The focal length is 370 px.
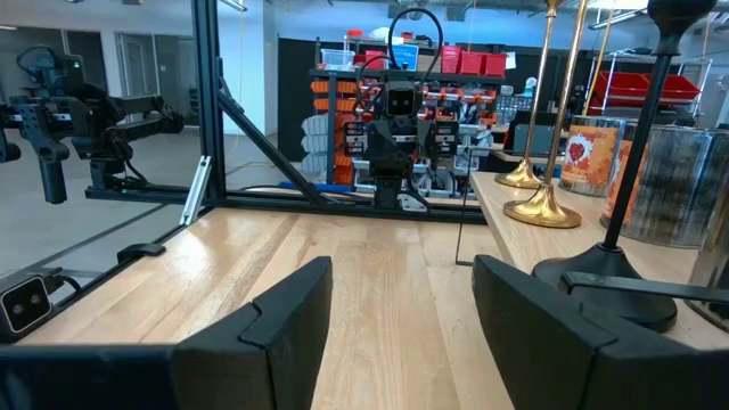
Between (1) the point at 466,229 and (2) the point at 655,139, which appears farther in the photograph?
(1) the point at 466,229

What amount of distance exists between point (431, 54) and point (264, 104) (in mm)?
3422

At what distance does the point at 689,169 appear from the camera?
273 millimetres

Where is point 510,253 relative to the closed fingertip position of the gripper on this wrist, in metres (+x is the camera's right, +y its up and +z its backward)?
(0.089, -0.013, -0.145)

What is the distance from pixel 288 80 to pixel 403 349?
16.253 ft

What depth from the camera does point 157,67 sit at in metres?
4.945

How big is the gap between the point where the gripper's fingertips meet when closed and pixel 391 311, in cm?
35.1

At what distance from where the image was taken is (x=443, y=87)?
2.318 m

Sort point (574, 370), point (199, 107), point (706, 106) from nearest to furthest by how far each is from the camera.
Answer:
point (574, 370), point (199, 107), point (706, 106)

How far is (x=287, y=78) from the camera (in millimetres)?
4850

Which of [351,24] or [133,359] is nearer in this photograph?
[133,359]

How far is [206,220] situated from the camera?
0.708m

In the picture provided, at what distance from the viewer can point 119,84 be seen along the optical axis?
4940 millimetres

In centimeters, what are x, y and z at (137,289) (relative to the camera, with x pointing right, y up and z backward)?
(-28.7, -10.2, -45.8)

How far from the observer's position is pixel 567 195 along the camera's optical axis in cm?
41.9

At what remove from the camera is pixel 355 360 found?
0.358 meters

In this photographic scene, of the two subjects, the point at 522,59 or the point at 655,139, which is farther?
the point at 522,59

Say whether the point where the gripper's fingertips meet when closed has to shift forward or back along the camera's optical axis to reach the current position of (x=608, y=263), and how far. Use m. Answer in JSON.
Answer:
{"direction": "forward", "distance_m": 0.085}

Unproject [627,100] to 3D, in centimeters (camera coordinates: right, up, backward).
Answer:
(259.0, 106.9, -363.9)

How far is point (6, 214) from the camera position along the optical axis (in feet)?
10.494

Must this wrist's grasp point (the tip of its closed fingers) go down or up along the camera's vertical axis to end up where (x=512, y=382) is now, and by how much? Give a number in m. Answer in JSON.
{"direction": "down", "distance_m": 0.021}

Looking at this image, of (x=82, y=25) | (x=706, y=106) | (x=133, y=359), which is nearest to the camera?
(x=133, y=359)

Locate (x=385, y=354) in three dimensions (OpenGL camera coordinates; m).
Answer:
(0.019, -0.147, -0.369)

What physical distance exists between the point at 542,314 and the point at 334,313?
0.381 m

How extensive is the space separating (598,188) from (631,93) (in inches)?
162.64

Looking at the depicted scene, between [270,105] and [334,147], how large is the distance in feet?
8.975

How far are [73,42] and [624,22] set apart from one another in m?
6.989
